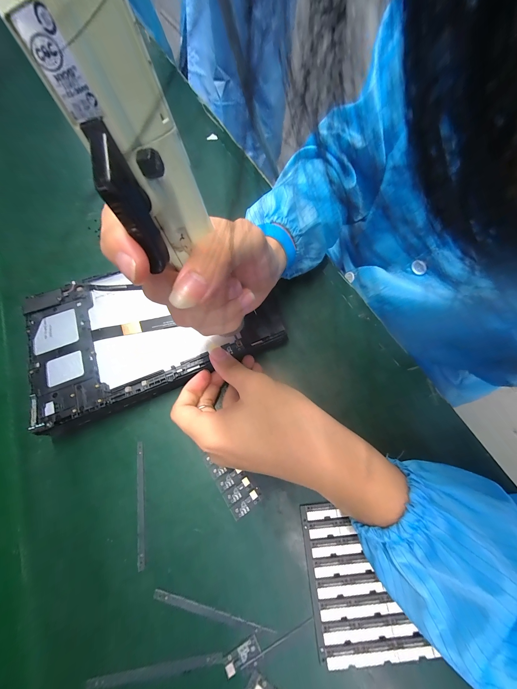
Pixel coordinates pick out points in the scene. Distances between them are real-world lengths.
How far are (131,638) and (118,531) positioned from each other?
0.068 metres

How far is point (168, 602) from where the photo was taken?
0.171 metres

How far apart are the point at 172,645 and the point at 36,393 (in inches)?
8.93

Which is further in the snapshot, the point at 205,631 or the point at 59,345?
the point at 59,345

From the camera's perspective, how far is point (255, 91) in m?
0.573

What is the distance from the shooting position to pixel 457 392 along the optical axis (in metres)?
0.380

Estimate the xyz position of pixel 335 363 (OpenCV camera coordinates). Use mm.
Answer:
(84, 20, 248)

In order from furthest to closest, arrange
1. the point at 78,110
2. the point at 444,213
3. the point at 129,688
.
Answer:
the point at 444,213 > the point at 129,688 > the point at 78,110

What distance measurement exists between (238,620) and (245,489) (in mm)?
83

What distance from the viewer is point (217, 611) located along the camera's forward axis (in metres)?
0.171

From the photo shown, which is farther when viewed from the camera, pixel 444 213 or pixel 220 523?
pixel 444 213

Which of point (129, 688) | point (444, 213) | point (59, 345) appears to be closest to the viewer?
point (129, 688)

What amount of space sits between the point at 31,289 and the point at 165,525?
0.315 metres

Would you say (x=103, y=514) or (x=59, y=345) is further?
(x=59, y=345)

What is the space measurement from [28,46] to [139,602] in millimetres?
304

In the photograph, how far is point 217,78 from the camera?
56.7cm

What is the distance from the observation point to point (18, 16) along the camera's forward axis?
0.200 ft

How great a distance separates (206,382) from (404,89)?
33.0cm

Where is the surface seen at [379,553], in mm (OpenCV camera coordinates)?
(79, 137, 148)

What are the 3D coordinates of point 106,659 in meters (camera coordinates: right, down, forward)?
(-0.108, 0.225, 0.162)

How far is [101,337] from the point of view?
0.230 m

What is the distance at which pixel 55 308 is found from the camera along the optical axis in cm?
24.1

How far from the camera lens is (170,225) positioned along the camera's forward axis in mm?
112
